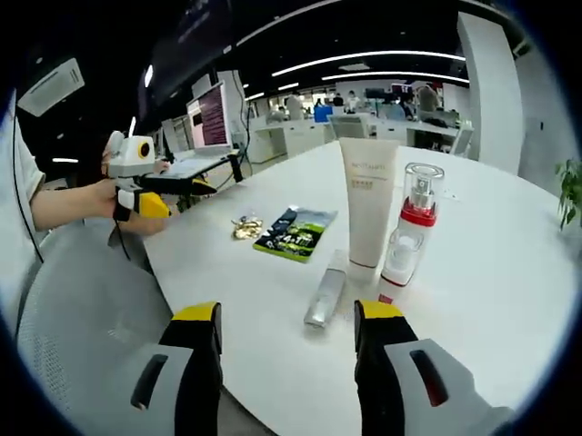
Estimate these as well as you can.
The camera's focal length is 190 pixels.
For the gold wrapper at pixel column 244, row 227 versus the red collar at pixel column 414, row 222, the deeper object is the gold wrapper.
The spot at column 355, row 363 lies at roughly 15.3 centimetres from the camera.
The distance from the camera to the silver tube at pixel column 325, row 296 is 21.0 centimetres.
The green sachet at pixel column 293, row 232 is more remote from the camera than the white tube at pixel column 367, row 204 by 18.5 centimetres.
The extra depth of the spot at column 396, row 123 over the laptop at pixel column 205, row 136 is 136.7 centimetres.
As the crow flies, the spot at column 396, row 123 to the gold wrapper at pixel column 244, row 227 is 257.9 centimetres.
By my estimate, the spot at column 346, row 159 is 18.5 centimetres from the camera.
In this photo, of the spot at column 396, row 133 and the spot at column 331, row 262, the one closer to the camera is the spot at column 331, row 262.
